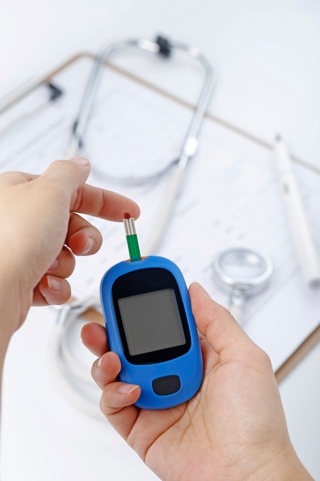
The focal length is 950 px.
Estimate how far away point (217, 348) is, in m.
0.556
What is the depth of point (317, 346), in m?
0.652
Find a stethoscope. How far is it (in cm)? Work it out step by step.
Pixel: (173, 187)
Opposite edges: (66, 396), (170, 39)
Size in the image = sqrt((170 - 66)^2 + (396 - 39)^2) = 372 px
True size ≈ 28.2 cm
Depth = focal length * true size / size in the image = 950 * 28.2 / 372 = 72.0 cm
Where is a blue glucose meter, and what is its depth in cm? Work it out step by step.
Pixel: (153, 330)
Opposite edges: (130, 219), (173, 405)
Size in the image = sqrt((173 - 130)^2 + (405 - 219)^2) = 191 px
True size ≈ 11.1 cm
Depth = focal length * true size / size in the image = 950 * 11.1 / 191 = 55.2 cm
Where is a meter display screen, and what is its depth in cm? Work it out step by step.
Pixel: (150, 316)
Opposite edges: (139, 270), (162, 361)
Size in the image = sqrt((162 - 139)^2 + (361 - 270)^2) = 94 px
True size ≈ 5.5 cm
Depth = focal length * true size / size in the image = 950 * 5.5 / 94 = 55.6 cm
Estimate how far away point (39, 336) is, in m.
0.641
